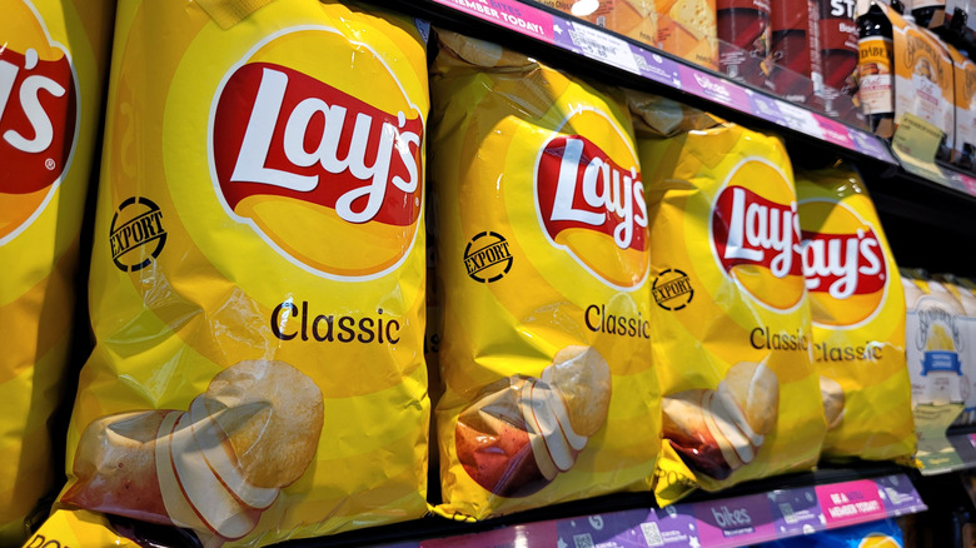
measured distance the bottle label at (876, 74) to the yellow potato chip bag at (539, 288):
50.1 cm.
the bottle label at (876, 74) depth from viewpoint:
85.9 cm.
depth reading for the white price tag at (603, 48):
59.3 cm.
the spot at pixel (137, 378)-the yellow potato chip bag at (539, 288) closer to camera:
The spot at pixel (137, 378).
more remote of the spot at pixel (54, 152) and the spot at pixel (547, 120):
The spot at pixel (547, 120).
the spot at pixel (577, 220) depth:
57.3 cm.
